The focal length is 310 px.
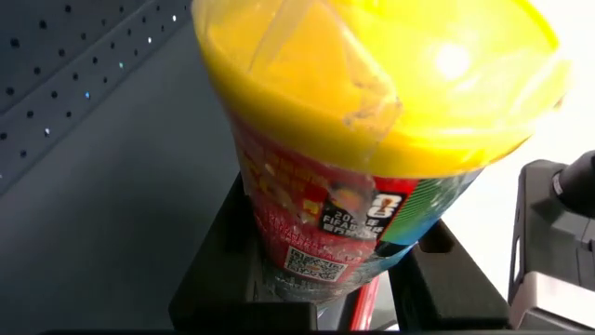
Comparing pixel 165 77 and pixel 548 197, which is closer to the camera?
pixel 165 77

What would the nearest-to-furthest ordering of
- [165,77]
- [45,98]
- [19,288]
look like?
[19,288] < [45,98] < [165,77]

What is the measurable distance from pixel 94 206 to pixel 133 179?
0.118 feet

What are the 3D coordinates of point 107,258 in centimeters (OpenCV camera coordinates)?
(-14.2, 6.3, 23.1)

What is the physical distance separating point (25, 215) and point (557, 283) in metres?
0.615

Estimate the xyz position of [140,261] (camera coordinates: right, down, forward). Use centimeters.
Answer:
(-11.7, 6.6, 23.2)

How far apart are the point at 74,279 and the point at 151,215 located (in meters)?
0.066

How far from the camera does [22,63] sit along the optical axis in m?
0.233

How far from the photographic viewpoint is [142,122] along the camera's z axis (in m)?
0.301

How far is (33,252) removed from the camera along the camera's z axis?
0.750ft

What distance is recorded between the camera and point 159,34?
1.186 feet

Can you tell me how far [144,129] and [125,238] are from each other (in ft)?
0.362

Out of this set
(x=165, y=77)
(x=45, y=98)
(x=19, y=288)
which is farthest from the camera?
(x=165, y=77)

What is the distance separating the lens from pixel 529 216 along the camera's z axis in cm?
48.0

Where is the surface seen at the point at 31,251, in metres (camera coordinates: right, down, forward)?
(-0.197, 0.057, 0.229)

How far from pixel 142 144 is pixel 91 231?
0.088 metres

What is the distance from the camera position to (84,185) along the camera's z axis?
261mm

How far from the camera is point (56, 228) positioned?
9.43 inches

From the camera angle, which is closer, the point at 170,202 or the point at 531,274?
the point at 170,202

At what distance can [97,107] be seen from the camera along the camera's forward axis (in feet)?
1.007

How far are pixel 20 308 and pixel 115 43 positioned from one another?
9.56 inches

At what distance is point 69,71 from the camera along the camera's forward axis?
26.9cm

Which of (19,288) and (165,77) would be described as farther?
(165,77)
